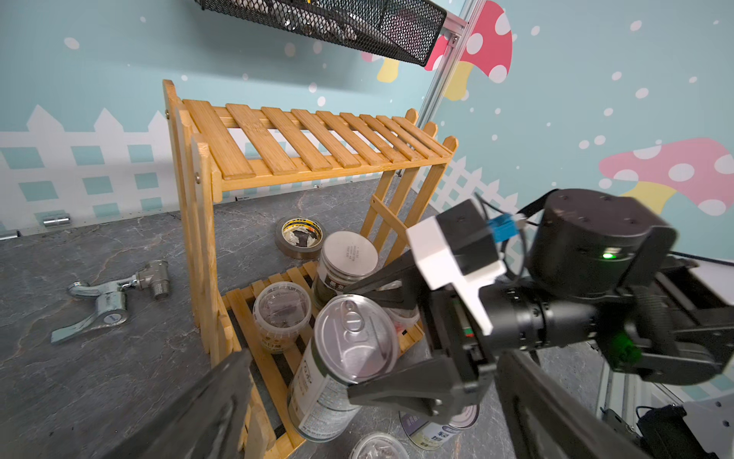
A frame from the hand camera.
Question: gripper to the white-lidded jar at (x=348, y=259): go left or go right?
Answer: Left, I think.

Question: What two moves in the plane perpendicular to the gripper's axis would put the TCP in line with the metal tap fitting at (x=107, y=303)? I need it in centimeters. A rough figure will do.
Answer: Move 32 cm left and 13 cm down.

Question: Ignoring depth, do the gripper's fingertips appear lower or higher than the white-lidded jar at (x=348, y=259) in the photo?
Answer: The gripper's fingertips are lower in the photo.

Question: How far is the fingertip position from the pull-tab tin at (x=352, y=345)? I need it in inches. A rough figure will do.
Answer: approx 4 in

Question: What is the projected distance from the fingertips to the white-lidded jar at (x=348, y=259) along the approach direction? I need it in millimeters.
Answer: About 241 mm, forward only.

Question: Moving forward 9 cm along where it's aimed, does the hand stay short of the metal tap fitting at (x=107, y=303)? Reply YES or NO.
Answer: YES.

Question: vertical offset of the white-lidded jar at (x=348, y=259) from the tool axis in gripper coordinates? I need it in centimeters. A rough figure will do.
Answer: Shift 12 cm down.

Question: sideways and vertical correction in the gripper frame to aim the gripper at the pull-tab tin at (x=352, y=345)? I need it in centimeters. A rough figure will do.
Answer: Go 1 cm left and 8 cm down.

